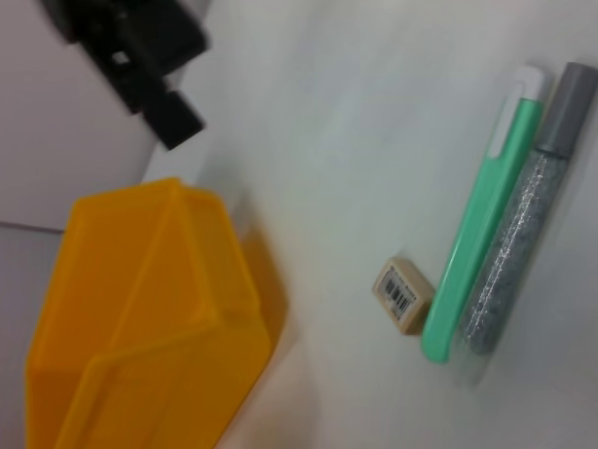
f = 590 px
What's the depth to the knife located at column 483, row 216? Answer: roughly 23.8 cm
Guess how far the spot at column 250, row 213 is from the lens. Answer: roughly 44.3 cm
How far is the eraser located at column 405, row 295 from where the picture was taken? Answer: roughly 27.0 cm
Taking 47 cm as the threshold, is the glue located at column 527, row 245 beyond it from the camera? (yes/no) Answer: no
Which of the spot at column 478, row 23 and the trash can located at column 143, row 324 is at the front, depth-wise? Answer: the spot at column 478, row 23
